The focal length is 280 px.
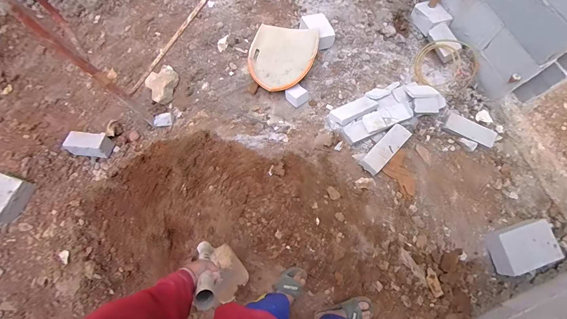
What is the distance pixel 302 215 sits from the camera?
1.452 m

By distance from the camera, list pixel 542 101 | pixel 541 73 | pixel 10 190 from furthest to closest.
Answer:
pixel 542 101
pixel 541 73
pixel 10 190

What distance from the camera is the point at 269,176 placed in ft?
4.836

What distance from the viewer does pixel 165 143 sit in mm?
1522

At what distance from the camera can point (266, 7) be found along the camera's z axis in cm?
187.6

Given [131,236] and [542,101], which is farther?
[542,101]

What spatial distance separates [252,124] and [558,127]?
72.50 inches

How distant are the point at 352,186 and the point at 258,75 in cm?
87.3

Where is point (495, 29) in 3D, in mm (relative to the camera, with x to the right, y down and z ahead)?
(1150, -703, 1512)

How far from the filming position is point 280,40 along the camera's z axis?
5.496 feet

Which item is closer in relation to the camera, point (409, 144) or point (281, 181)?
point (281, 181)

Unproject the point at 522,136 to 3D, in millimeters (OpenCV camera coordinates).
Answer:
(1450, -138, 1686)

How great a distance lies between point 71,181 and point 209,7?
1.351m

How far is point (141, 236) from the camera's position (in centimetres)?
141.1

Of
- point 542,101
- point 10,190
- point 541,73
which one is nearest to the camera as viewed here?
point 10,190

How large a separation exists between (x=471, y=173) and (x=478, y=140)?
0.209 meters

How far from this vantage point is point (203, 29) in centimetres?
182.4

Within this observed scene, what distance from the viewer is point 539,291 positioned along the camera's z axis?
132.6 cm

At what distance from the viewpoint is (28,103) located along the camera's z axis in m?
1.667

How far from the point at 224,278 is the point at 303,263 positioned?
15.89 inches

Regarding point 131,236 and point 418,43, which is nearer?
point 131,236

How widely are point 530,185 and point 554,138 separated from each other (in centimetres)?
34.4

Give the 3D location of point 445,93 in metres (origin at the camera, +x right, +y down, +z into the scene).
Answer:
(1.017, -0.415, 1.753)
